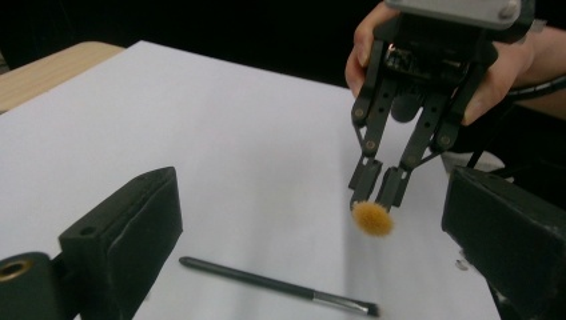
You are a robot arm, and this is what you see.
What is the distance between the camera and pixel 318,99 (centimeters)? 45.0 centimeters
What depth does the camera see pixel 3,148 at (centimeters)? 26.7 centimeters
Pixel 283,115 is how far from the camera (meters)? 0.399 meters
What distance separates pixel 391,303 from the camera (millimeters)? 221 millimeters
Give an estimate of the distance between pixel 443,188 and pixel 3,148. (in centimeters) 45.7 centimeters
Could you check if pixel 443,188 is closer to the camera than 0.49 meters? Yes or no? yes
